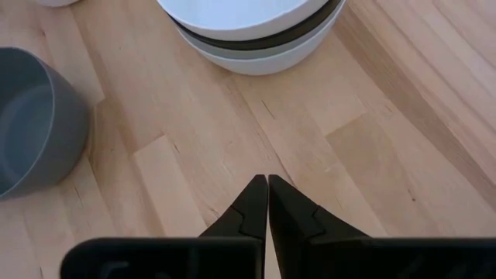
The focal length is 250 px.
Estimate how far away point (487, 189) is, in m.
0.200
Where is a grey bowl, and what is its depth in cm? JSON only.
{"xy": [35, 125], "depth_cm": 29.8}
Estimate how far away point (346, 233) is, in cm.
6.0
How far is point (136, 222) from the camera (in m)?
0.250
